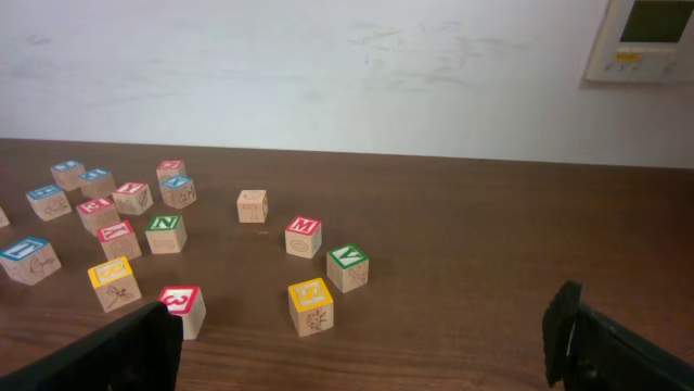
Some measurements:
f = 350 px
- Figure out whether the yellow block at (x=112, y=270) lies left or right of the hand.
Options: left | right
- left
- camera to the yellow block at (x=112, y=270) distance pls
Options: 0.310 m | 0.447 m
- 0.310 m
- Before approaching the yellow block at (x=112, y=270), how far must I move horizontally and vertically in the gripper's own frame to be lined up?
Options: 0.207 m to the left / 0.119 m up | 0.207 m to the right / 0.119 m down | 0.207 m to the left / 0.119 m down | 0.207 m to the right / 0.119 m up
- 0.207 m to the left / 0.119 m down
